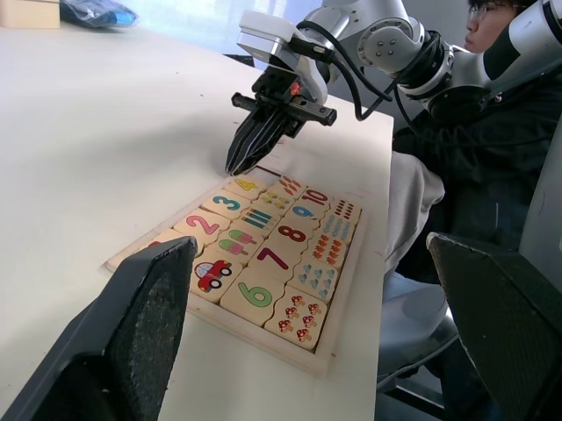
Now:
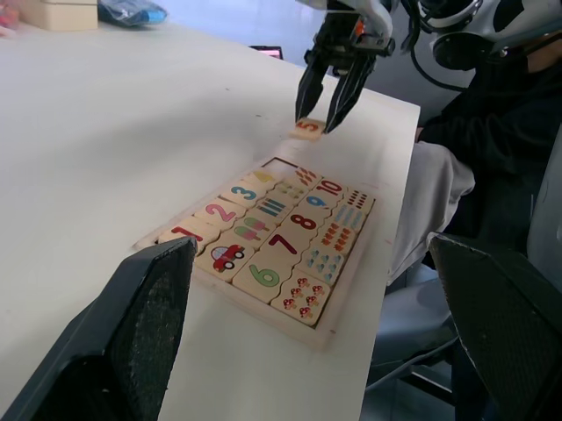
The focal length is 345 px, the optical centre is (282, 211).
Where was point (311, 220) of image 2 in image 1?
[300, 232]
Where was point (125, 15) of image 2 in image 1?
[90, 15]
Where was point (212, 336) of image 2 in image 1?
[201, 368]
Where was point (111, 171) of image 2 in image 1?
[78, 179]
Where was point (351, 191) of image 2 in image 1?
[337, 201]
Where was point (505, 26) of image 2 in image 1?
moved
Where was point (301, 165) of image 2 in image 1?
[284, 174]
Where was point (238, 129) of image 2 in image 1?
[216, 136]
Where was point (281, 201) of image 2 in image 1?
[267, 211]
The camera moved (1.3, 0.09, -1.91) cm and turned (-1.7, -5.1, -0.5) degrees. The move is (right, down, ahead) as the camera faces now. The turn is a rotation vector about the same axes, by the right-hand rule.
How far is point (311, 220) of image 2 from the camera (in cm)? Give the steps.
Same point in image 1: (300, 232)
Lens distortion: small
Without the rotation = (300, 232) rotated by (1.7, 5.1, 0.5) degrees = (331, 222)
Disparity in x = 331 - 311 = 20 px
Pixels from centre = 331 - 282 = 49 px
Depth = (focal length * move right - pixels from centre * move ahead) / disparity = (345 * 1.3 - 49 * (-1.91)) / 20 = (448.5 - (-93.59)) / 20 = 542.09 / 20 = 27.1 cm
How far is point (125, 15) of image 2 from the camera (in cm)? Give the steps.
Same point in image 1: (90, 15)
Lens distortion: too large to triangulate
Depth by eye ≈ 65.0 cm
